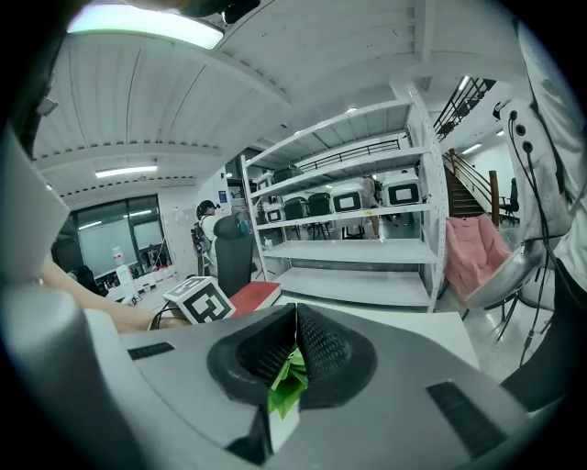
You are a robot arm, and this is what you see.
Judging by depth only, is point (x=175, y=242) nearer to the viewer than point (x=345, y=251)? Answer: no
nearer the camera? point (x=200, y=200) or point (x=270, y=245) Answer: point (x=270, y=245)
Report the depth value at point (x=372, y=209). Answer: 1.02 meters
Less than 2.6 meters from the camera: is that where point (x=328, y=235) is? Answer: no
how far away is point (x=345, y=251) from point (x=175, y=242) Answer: 4.25 meters
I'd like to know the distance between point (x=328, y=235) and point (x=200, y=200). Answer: 4.20 meters
